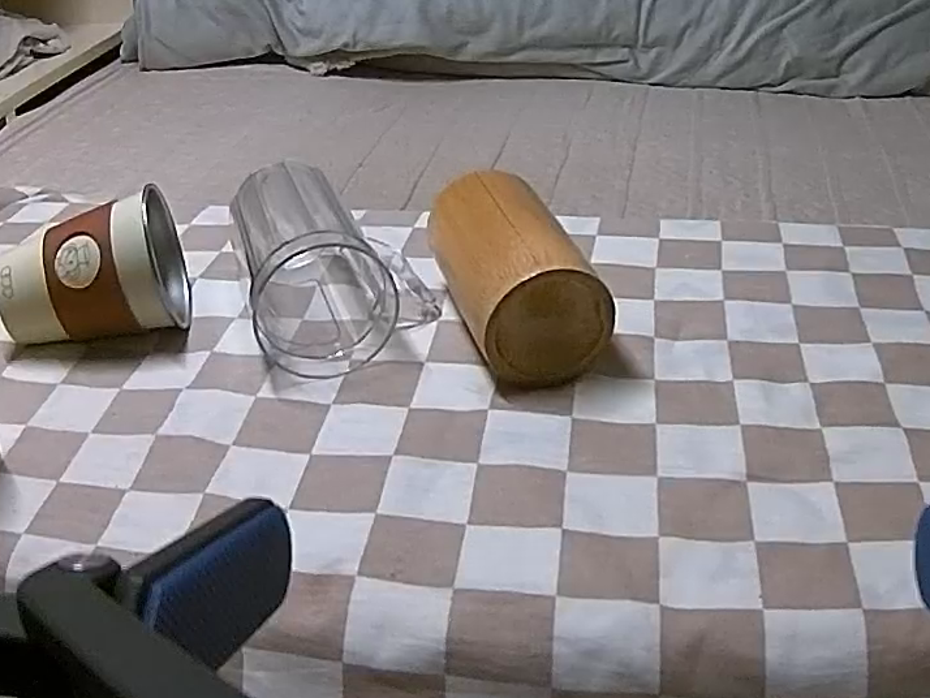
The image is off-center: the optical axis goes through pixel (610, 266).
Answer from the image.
Roughly where is the wooden cup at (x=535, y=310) relative to the camera, in cm? Use x right, y up, z backward for the axes and give x, y, z. -> (-3.5, -2.2, -47.1)
